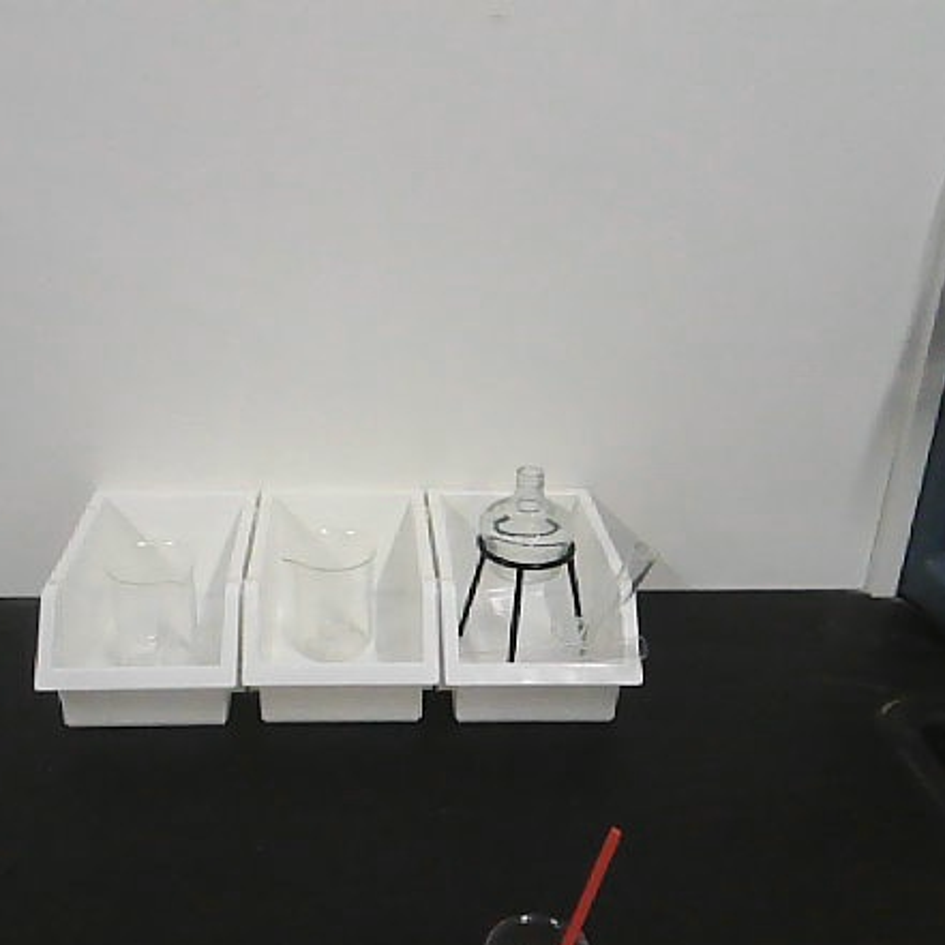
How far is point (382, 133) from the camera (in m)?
0.875
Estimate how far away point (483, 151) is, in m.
0.883
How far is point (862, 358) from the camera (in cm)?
96.9
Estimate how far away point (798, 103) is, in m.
0.876
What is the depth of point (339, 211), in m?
0.900
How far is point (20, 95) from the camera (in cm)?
86.0
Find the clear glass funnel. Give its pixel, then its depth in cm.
(611, 566), 88.5 cm
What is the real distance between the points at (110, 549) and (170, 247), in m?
0.284
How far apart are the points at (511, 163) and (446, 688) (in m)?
0.440
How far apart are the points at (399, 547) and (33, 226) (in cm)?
43.6
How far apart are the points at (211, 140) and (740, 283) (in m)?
0.477
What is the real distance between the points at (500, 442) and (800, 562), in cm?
33.7
